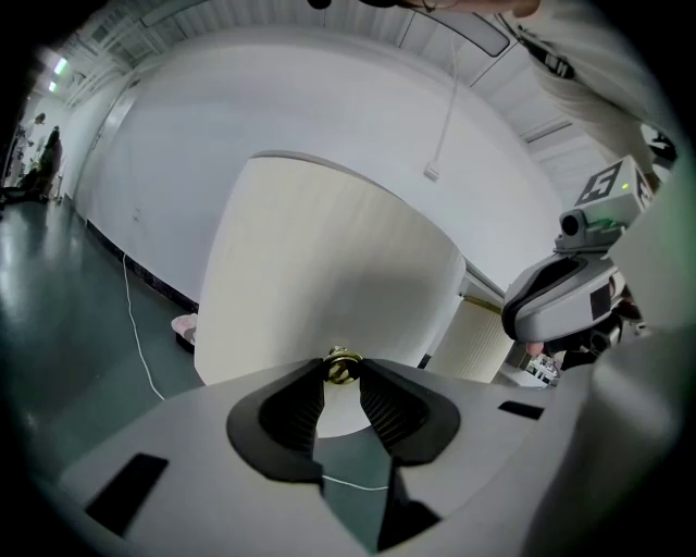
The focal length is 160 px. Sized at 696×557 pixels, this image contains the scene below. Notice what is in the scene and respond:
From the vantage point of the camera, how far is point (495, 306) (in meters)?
0.48

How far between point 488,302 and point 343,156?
0.95m

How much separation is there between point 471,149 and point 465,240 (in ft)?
2.28

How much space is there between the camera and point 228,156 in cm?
66.7

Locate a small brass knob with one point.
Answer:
(344, 368)

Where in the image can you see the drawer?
(325, 284)

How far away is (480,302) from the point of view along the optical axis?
541mm

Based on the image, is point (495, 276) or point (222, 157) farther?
point (495, 276)

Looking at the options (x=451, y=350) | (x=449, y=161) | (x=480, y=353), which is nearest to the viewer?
(x=480, y=353)

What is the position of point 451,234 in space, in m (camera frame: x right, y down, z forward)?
(0.636, -0.269, 0.867)

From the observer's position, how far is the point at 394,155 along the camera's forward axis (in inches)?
30.22

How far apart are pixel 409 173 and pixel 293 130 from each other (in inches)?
27.09

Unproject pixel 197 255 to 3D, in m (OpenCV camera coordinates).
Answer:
(-0.823, -0.134, 0.723)

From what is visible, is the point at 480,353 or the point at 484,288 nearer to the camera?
the point at 484,288

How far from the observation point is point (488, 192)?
2.834 feet

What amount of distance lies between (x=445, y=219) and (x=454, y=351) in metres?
0.72

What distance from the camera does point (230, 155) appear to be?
26.27 inches

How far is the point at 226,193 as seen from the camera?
2.303ft

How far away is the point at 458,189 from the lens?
83.5 centimetres
